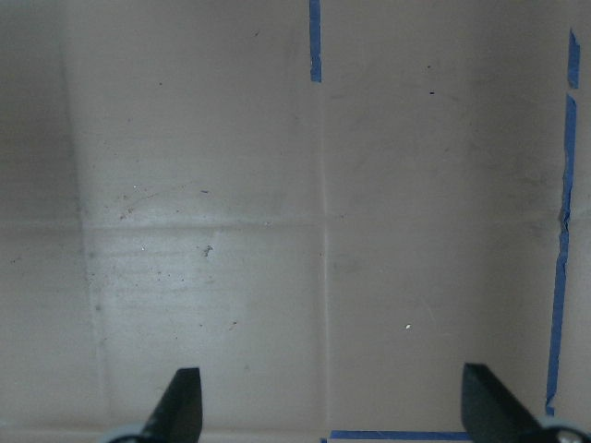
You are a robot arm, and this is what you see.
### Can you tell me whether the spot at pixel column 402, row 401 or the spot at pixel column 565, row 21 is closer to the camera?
the spot at pixel column 565, row 21

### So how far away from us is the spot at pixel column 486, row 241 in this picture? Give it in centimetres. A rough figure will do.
approximately 42 centimetres

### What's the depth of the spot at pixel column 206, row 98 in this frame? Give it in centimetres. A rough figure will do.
approximately 42 centimetres

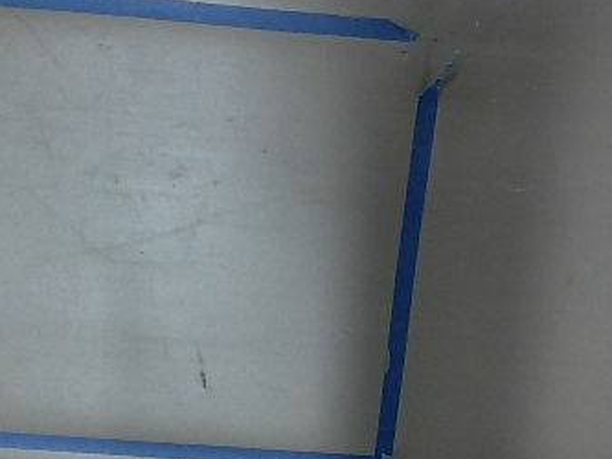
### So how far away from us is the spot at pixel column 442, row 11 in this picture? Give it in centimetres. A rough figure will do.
approximately 40 centimetres

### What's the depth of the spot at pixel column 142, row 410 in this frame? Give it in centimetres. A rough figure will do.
approximately 47 centimetres

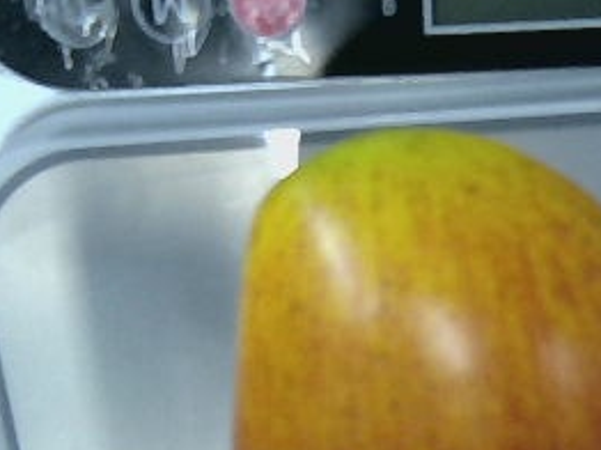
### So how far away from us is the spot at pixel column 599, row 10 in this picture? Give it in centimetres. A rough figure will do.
approximately 16 centimetres

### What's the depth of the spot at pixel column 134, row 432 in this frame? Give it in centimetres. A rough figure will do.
approximately 17 centimetres

